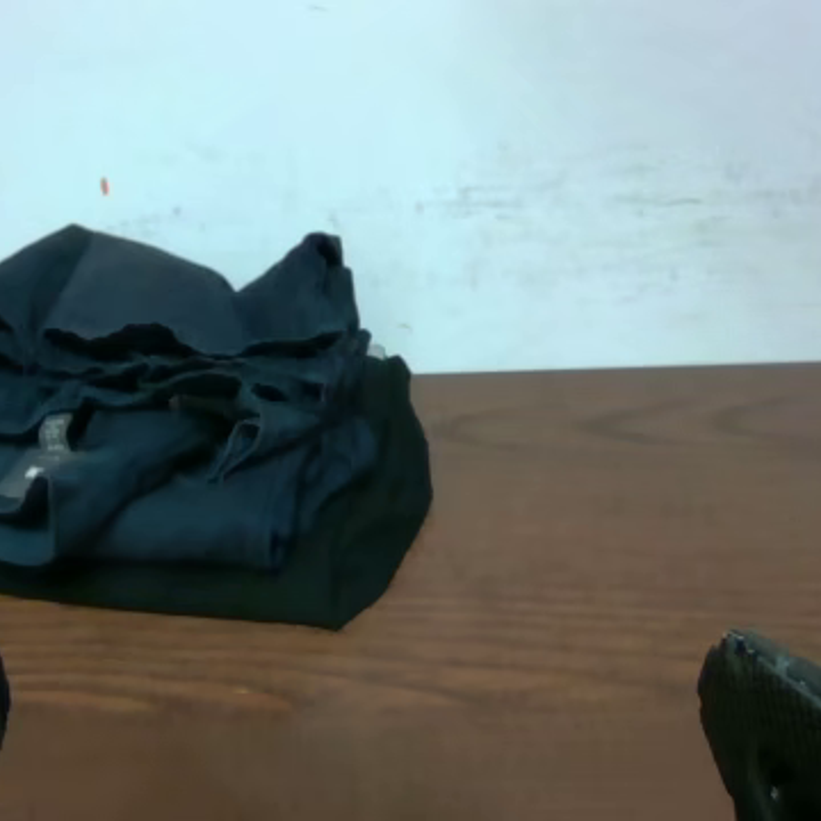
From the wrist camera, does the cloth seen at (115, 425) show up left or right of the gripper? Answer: I'd say left.
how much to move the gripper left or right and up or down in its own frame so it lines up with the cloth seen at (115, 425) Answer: It's 125 millimeters to the left and 103 millimeters down in the gripper's frame.
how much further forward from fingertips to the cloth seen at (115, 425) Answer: 270 millimeters or so.
